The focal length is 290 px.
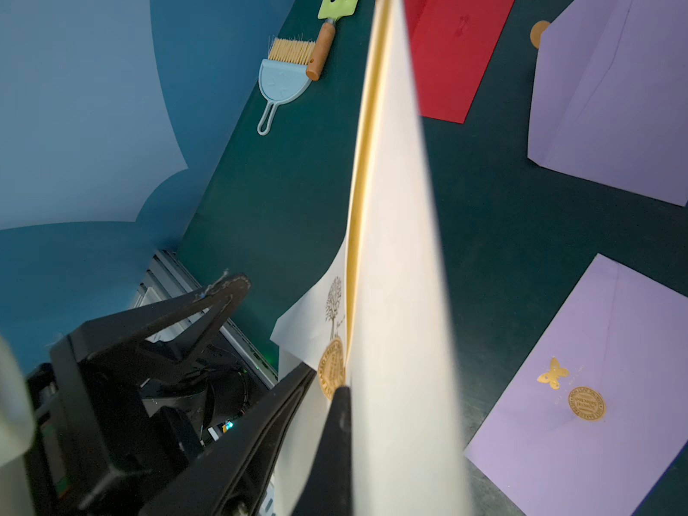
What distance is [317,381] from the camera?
0.408 ft

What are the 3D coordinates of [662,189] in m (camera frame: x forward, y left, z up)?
(0.253, -0.280, 0.056)

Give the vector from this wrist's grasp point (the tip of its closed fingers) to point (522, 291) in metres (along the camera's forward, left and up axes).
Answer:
(0.195, -0.178, 0.015)

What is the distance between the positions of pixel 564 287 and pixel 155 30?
23.44 inches

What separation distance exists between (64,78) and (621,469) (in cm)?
70.8

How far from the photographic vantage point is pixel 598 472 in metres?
0.26

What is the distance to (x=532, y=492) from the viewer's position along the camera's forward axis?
0.27m

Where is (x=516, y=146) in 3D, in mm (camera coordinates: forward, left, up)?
(309, -187, 113)

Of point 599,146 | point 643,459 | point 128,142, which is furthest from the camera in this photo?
point 128,142

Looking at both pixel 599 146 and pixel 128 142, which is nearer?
pixel 599 146

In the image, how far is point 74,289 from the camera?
0.50 metres

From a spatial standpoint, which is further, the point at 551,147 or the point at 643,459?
the point at 551,147

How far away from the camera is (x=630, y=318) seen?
25.5 cm

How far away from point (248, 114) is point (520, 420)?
0.56 m

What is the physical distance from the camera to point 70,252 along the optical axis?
0.46 m

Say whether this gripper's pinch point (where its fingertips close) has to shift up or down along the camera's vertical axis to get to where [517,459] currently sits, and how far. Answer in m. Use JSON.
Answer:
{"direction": "down", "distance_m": 0.128}

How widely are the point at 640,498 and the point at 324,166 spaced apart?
1.447 ft

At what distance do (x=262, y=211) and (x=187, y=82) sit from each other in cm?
23.2

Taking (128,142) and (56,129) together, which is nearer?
(56,129)

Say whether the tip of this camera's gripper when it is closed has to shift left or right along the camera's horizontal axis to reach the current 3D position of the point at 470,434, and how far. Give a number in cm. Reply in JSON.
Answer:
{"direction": "right", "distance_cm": 12.6}

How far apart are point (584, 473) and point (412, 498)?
0.30 m

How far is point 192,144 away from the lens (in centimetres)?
50.8

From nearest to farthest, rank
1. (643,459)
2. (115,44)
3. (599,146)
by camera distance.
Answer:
1. (643,459)
2. (599,146)
3. (115,44)

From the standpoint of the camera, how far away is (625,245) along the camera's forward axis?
261 mm

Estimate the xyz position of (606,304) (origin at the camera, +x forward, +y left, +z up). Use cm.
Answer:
(26.3, -23.4, -3.8)

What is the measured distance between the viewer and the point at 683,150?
0.819ft

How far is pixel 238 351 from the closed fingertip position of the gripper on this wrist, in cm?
38.8
